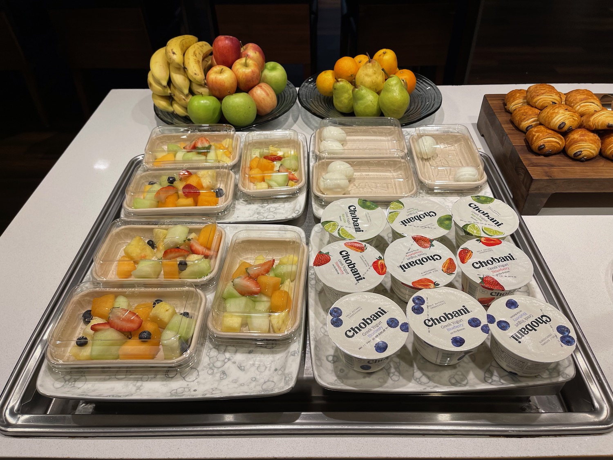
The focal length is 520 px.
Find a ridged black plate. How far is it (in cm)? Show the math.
Location: (412, 115)
Edge pixels: (298, 99), (441, 102)
Apparent size = sqrt((441 - 298)^2 + (102 - 99)^2) = 143 px
Real size: about 27.5 cm
Depth = focal length * real size / apparent size = 520 * 27.5 / 143 = 100.0 cm
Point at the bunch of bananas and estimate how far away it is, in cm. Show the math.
Location: (180, 73)
Edge pixels: (162, 110), (195, 37)
Apparent size = sqrt((195 - 162)^2 + (110 - 37)^2) = 80 px
Real size: about 14.7 cm
Depth = focal length * real size / apparent size = 520 * 14.7 / 80 = 95.5 cm
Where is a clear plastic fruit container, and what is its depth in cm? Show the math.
Location: (117, 330)
Edge pixels: (48, 337), (204, 316)
Apparent size = sqrt((204 - 48)^2 + (337 - 316)^2) = 157 px
Real size: about 19.2 cm
Depth = focal length * real size / apparent size = 520 * 19.2 / 157 = 63.6 cm
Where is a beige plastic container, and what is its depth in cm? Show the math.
Location: (156, 261)
Edge pixels: (96, 251), (222, 251)
Apparent size = 222 - 96 = 126 px
Real size: about 17.8 cm
Depth = focal length * real size / apparent size = 520 * 17.8 / 126 = 73.5 cm
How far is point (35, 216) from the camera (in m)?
0.835
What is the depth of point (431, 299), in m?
0.599
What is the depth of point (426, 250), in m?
0.654
